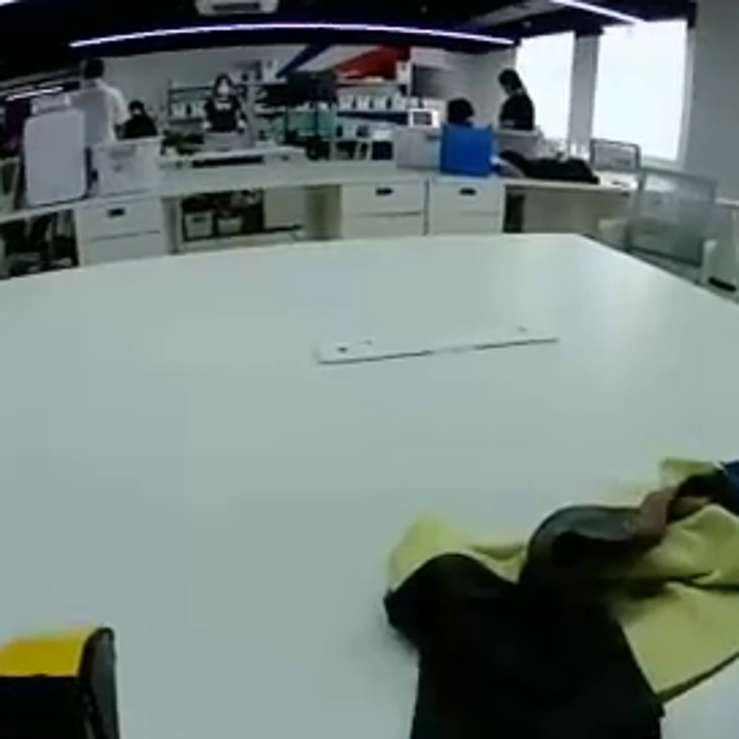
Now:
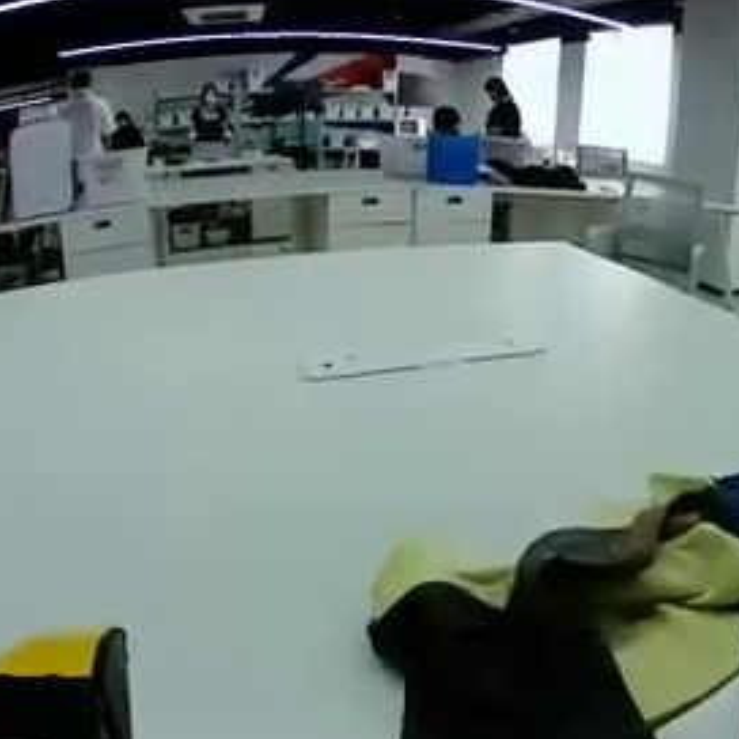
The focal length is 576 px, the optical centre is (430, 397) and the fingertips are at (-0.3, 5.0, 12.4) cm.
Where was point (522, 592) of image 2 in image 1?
[534, 566]
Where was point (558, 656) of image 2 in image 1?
[570, 631]
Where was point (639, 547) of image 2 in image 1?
[649, 526]
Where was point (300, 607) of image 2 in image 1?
[315, 582]
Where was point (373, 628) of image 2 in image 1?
[389, 600]
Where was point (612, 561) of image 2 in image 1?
[623, 536]
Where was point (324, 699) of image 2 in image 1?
[338, 673]
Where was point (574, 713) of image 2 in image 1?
[585, 685]
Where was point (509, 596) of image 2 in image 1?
[521, 570]
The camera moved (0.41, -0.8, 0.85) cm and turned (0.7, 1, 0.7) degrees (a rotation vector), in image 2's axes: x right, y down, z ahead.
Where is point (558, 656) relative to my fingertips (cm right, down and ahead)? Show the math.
In image 1: (570, 631)
Lens distortion: too large to triangulate
Depth by eye ≈ 27.0 cm
Right of the camera ≈ 6.6 cm
Down from the camera ≈ 13.3 cm
From the fingertips = (right, down, depth) − fingertips = (6.6, 13.3, 27.0) − (-0.3, 5.0, 12.4) = (6.9, 8.3, 14.6) cm
Between the fingers? no
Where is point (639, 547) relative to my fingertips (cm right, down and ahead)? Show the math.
In image 1: (649, 526)
Lens distortion: too large to triangulate
Depth by eye ≈ 31.1 cm
Right of the camera ≈ 12.2 cm
Down from the camera ≈ 8.7 cm
From the fingertips = (right, down, depth) − fingertips = (12.2, 8.7, 31.1) − (-0.3, 5.0, 12.4) = (12.5, 3.7, 18.7) cm
Between the fingers? no
